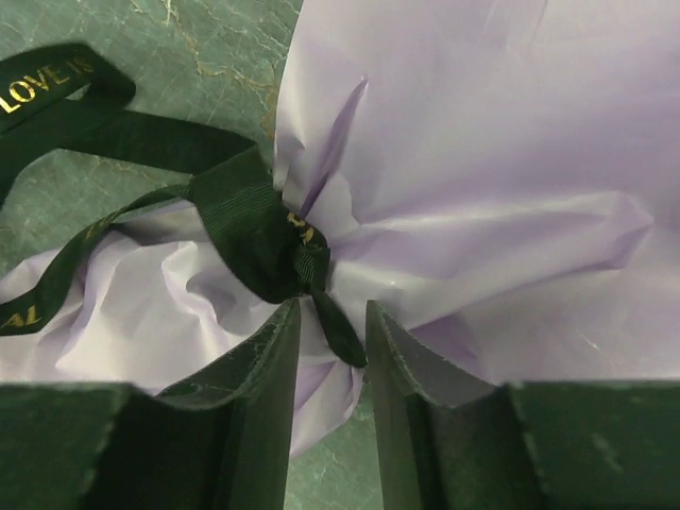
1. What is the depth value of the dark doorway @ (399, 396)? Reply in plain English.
I don't see the dark doorway anywhere in the frame.
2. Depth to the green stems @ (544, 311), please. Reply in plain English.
I can't see the green stems here.
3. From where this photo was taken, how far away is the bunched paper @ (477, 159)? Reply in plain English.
14.4 cm, roughly.
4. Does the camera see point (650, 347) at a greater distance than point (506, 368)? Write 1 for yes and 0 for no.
0
